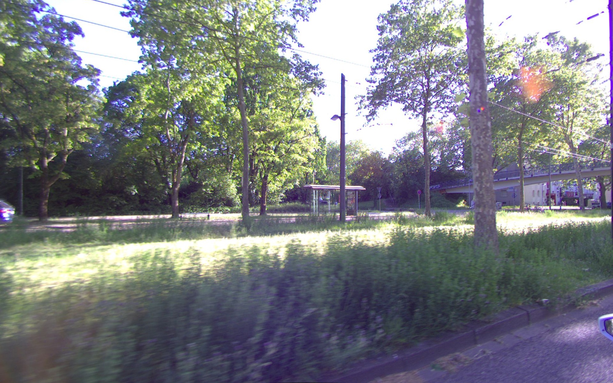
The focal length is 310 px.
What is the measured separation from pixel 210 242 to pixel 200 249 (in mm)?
731

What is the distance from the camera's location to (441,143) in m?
60.7

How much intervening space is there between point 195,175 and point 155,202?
588 cm

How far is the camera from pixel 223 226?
12154 mm

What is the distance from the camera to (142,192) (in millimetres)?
27426

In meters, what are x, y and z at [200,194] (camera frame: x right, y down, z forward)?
(-10.31, 0.06, 29.94)

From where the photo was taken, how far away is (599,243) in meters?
7.33

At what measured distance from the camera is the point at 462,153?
5625 cm

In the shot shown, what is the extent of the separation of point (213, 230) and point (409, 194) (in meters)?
53.6

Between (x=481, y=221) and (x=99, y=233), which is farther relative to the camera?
(x=99, y=233)

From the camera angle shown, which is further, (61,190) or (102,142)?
(102,142)

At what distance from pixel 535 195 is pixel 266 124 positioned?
2806 inches

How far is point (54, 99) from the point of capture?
19944 mm

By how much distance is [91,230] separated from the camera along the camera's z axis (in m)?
9.82

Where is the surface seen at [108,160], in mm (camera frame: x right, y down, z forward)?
(-16168, -2567, 25338)

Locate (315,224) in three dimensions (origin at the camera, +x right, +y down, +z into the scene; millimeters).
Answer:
(294, 1326, 13987)

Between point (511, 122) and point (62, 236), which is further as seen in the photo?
point (511, 122)

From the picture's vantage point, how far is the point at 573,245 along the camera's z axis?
7.94 meters

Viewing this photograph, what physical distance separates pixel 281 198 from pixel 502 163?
145ft

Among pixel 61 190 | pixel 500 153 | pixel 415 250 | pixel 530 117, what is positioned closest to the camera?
pixel 415 250

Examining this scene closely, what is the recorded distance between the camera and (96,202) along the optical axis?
2580cm

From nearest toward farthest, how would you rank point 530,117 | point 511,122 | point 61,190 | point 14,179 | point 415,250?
point 415,250
point 14,179
point 61,190
point 511,122
point 530,117

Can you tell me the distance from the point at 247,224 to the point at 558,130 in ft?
125
